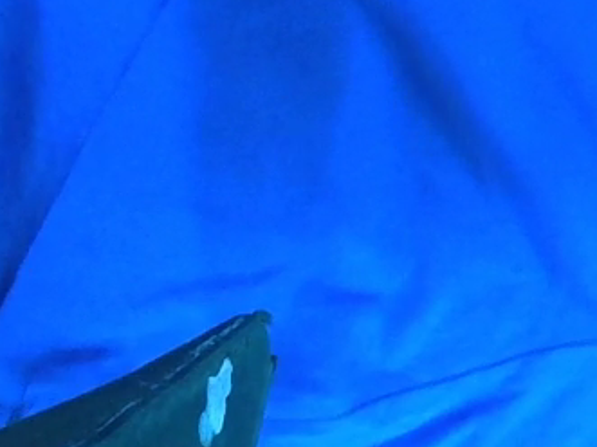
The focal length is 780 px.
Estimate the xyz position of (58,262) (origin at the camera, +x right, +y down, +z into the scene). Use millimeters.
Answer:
(-48, 8, 179)

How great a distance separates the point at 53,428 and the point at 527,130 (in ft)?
0.400

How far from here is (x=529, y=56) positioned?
172 mm

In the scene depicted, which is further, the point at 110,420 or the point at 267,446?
the point at 267,446

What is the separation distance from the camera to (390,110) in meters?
0.174

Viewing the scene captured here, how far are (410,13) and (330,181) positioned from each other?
0.041m

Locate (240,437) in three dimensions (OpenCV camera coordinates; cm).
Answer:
(-0.9, 3.7, 14.0)

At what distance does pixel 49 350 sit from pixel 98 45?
0.067 m

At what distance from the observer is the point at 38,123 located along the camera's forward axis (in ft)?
0.556

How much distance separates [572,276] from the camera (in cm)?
19.4

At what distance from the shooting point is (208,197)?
0.582 ft

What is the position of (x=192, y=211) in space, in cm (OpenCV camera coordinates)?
(-2.2, -0.2, 17.8)

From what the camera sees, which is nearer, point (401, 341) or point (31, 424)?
point (31, 424)

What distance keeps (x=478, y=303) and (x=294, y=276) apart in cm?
4.7

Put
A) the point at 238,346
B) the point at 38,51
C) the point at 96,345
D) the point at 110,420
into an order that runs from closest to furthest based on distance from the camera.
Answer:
the point at 110,420 < the point at 238,346 < the point at 38,51 < the point at 96,345

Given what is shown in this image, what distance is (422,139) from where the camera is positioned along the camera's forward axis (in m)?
0.177

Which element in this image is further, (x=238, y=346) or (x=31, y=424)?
(x=238, y=346)

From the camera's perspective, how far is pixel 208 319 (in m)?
0.188

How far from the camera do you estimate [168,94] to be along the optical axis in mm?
169

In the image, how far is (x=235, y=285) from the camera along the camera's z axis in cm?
18.5

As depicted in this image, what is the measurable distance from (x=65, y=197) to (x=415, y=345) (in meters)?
0.086

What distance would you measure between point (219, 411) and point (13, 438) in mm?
37

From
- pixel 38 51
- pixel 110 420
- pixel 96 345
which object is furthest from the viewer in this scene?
pixel 96 345
